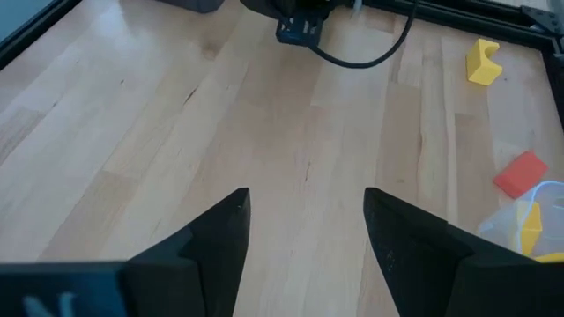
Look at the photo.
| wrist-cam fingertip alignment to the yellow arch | Right: 28 centimetres, up: 4 centimetres. |
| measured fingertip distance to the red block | 35 centimetres. |
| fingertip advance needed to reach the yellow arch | 33 centimetres. |
